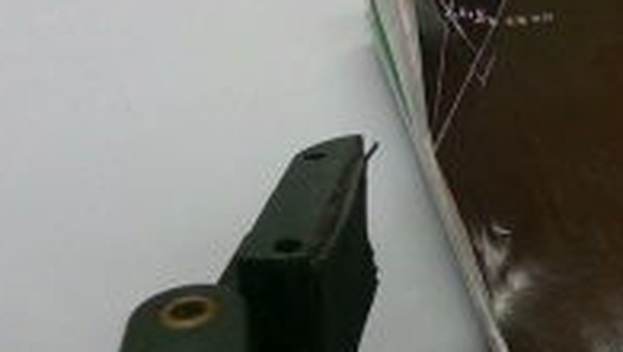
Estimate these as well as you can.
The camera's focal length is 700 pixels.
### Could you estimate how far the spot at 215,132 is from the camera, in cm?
17.9 centimetres

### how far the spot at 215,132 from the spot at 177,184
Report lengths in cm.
1.7 centimetres

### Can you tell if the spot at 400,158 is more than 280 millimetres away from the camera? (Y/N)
N

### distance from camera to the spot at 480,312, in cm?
13.0 centimetres

